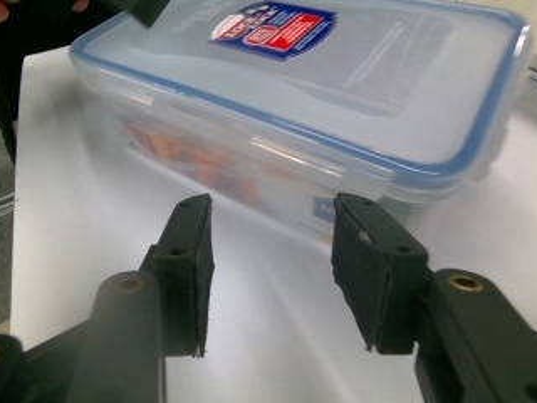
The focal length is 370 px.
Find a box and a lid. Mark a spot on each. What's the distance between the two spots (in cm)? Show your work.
Box: pixel (299, 99), depth ~ 13.9 cm
Lid: pixel (376, 76), depth ~ 14.3 cm
Gap across the image ~ 3.3 cm
Depth gap = 14.3 - 13.9 = 0.4 cm
Total distance = sqrt(gap across the image**2 + depth gap**2) = sqrt(3.3**2 + 0.4**2) = 3.3 cm
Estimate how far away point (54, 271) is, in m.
0.184
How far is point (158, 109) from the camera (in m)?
0.161
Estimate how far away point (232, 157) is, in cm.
16.7
